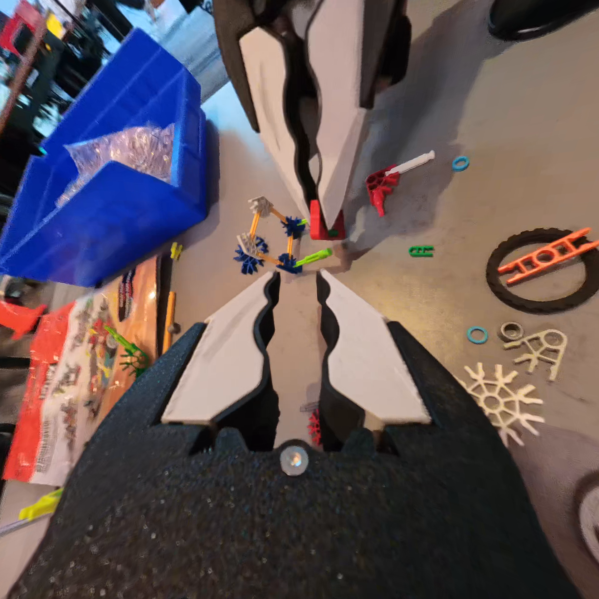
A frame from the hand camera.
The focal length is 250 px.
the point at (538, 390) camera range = 12.1 cm
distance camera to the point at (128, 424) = 6.2 cm
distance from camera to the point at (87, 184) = 21.9 cm
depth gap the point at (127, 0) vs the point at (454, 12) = 293.5 cm
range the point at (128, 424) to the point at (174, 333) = 22.1 cm
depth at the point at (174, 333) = 26.4 cm
